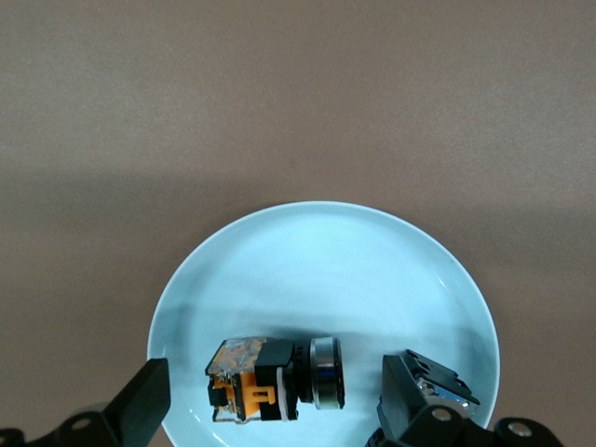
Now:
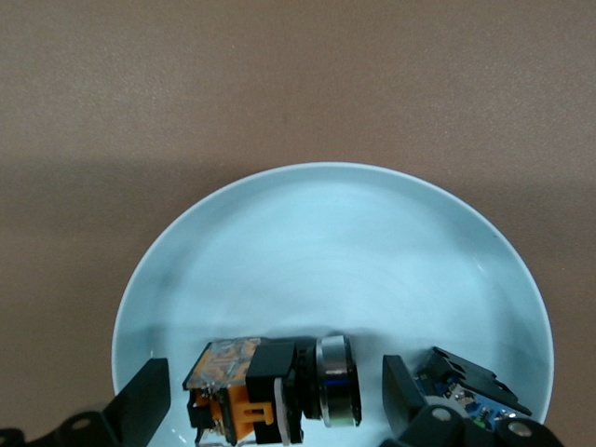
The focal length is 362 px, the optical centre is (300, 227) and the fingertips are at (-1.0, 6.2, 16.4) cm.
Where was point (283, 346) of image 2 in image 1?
[284, 344]
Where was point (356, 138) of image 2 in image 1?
[347, 180]
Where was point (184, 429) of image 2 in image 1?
[200, 410]
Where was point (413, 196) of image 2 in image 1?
[392, 229]
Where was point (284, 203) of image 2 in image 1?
[289, 230]
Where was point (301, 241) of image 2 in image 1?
[301, 260]
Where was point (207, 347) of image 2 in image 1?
[222, 344]
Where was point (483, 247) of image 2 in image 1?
[446, 270]
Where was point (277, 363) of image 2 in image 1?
[279, 356]
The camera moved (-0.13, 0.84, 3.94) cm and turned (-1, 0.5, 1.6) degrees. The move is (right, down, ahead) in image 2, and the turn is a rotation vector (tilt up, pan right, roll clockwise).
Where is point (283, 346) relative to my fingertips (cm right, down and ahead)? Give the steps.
Match in image 1: (284, 344)
Lens distortion: small
With the camera's turn undone = (284, 344) rotated by (1, -0.5, -1.6) degrees = (284, 338)
Disparity in y = 338 - 346 = -8 px, too small to triangulate
Depth by eye ~ 15.4 cm
Right of the camera = (x - centre x) * depth / focal length = (283 - 300) * 15.4 / 362 = -0.7 cm
Down from the camera = (y - centre y) * depth / focal length = (346 - 227) * 15.4 / 362 = 5.1 cm
Offset = (right, down, depth) - fingertips = (-0.7, 5.1, 15.4) - (-1.0, 6.2, 16.4) = (0.3, -1.1, -1.0) cm
Would the fingertips close on that exact spot? maybe
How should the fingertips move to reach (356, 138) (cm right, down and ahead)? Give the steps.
Match in image 1: (347, 180)
Lens distortion: small
With the camera's turn undone = (347, 180) rotated by (1, -0.5, -1.6) degrees = (342, 172)
Disparity in y = 172 - 138 = 34 px
Pixels from centre = 172 - 227 = -55 px
Depth = (focal length * move down - pixels from centre * move ahead) / disparity = (362 * 0.84 - (-55) * 3.94) / 34 = (304.08 - (-216.7)) / 34 = 520.78 / 34 = 15.3 cm
Right of the camera = (x - centre x) * depth / focal length = (356 - 300) * 15.3 / 362 = 2.4 cm
Down from the camera = (y - centre y) * depth / focal length = (138 - 227) * 15.3 / 362 = -3.8 cm
Offset = (right, down, depth) - fingertips = (2.4, -3.8, 15.3) - (-1.0, 6.2, 16.4) = (3.4, -10.0, -1.1) cm
Would the fingertips close on that exact spot? no
